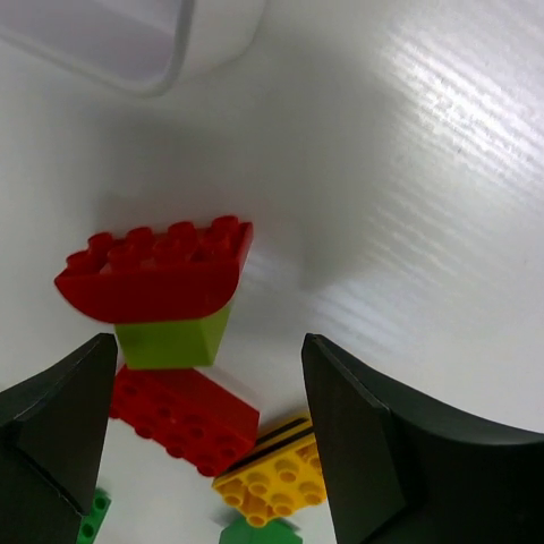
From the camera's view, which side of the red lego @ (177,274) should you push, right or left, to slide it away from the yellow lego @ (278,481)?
Right.

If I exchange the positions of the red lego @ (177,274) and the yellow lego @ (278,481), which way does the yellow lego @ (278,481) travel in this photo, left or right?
Left.

